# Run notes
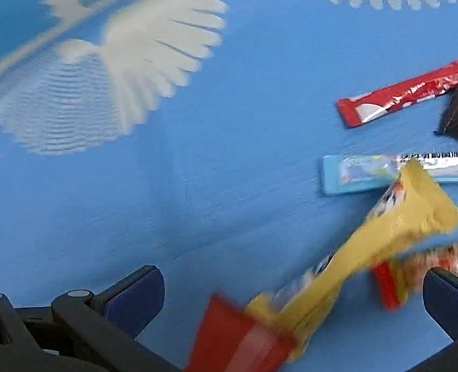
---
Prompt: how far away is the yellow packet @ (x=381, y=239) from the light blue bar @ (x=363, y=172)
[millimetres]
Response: 55 mm.

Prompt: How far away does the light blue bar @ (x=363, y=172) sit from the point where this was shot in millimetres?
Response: 209 mm.

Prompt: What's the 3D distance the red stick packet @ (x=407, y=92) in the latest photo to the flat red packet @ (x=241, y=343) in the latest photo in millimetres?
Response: 175 mm.

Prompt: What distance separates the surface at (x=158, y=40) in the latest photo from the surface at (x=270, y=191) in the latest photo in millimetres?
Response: 166 mm.

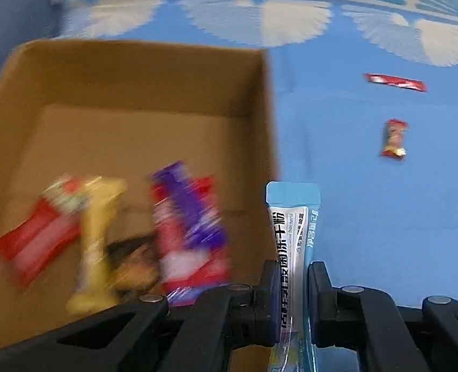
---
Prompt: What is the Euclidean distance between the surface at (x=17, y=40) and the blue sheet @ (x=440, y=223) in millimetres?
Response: 578 mm.

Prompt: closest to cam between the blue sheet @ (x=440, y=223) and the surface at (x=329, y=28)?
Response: The blue sheet @ (x=440, y=223).

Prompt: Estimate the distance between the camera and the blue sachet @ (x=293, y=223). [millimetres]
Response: 155 mm.

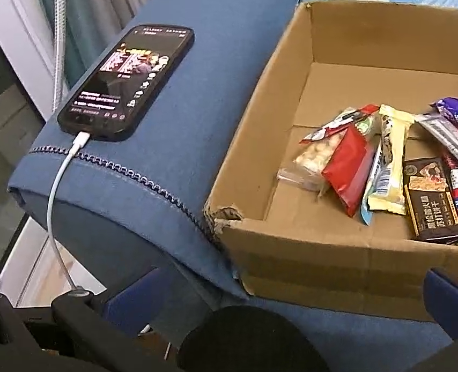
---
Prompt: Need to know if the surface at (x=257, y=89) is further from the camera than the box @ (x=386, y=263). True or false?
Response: True.

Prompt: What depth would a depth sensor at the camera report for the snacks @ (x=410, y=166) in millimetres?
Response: 361 mm.

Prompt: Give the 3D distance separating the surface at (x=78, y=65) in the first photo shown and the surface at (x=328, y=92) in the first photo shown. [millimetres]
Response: 222 mm.

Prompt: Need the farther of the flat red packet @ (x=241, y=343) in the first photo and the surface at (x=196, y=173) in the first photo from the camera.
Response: The surface at (x=196, y=173) in the first photo.

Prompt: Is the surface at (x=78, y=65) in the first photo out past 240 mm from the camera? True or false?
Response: True.

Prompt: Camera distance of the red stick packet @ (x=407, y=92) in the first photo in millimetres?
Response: 221 mm.

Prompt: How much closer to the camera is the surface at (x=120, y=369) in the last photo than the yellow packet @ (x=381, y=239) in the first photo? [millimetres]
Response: 97 mm.

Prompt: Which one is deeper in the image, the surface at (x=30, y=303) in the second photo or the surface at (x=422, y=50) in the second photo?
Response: The surface at (x=422, y=50) in the second photo.

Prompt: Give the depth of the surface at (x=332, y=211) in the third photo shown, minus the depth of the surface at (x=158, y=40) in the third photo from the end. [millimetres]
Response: 65 mm.

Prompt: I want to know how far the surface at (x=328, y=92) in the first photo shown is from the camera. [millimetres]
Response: 242 mm.

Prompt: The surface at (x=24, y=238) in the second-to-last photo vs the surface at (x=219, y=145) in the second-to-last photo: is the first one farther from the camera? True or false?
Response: False.

